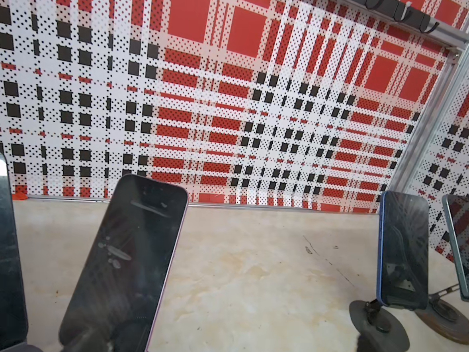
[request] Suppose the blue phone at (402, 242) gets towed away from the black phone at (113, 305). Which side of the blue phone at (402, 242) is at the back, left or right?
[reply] left
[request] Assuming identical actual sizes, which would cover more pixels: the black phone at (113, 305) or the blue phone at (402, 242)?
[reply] the black phone
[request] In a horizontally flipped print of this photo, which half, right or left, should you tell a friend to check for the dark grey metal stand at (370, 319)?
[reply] left
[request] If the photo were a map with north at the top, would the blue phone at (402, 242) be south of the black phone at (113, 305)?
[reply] no
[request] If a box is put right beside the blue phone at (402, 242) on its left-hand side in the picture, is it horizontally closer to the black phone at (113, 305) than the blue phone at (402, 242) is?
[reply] yes
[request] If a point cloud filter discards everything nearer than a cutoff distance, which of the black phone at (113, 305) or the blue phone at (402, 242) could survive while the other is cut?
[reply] the blue phone
